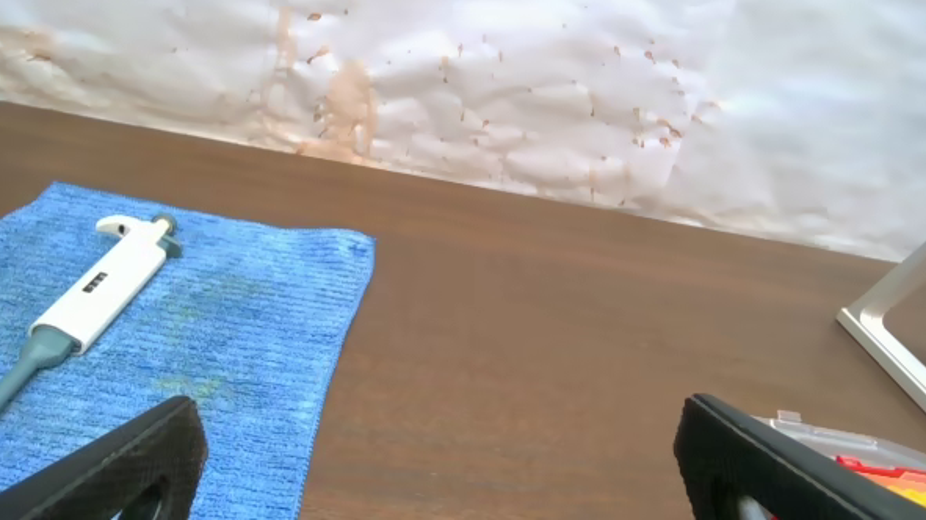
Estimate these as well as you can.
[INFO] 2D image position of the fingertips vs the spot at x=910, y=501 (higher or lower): Higher
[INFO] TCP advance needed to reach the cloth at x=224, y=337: 18.7 centimeters
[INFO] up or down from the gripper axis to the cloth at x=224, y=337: Down
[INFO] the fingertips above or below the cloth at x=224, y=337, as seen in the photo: Below
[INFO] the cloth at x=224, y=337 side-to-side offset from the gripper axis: Left: 14.5 centimeters
